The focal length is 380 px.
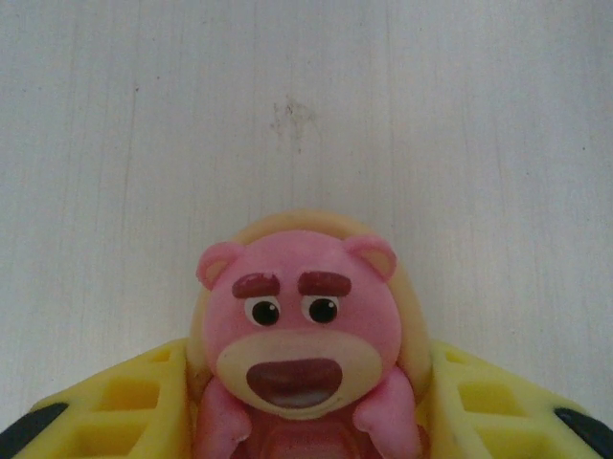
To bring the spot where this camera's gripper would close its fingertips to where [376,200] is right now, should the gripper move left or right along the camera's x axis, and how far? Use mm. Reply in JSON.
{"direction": "right", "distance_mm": 20}

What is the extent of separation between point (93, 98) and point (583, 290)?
159mm

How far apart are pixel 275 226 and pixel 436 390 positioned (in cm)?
4.5

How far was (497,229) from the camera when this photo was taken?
111mm

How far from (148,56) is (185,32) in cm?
1.4

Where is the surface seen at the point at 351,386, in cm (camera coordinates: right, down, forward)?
(0.8, 2.9, 6.9)

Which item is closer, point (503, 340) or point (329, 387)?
point (329, 387)

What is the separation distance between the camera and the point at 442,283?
0.109 metres

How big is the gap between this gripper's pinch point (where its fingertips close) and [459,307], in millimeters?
47

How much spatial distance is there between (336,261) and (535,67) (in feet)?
0.326

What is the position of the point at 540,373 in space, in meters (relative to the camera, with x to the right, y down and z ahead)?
(0.068, 0.042, 0.107)

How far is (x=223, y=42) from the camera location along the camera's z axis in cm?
11.9

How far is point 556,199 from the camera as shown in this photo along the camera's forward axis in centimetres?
11.2

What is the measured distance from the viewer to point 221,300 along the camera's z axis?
0.071 metres

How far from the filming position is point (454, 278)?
0.357ft

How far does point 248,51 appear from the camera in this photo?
118mm

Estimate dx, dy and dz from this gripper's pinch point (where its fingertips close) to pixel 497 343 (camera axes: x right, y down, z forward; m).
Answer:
(0.054, -0.001, 0.013)

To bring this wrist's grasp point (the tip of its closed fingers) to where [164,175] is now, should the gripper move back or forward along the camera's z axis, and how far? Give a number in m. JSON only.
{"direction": "forward", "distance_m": 0.019}

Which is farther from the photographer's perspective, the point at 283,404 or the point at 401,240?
the point at 401,240

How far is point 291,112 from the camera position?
11.8 cm

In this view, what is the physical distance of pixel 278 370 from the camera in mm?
65

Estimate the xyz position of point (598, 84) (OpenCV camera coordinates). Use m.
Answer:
(0.091, -0.045, 0.116)

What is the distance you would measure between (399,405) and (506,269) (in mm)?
61

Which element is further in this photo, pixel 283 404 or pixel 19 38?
pixel 19 38

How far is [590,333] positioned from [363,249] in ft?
0.270
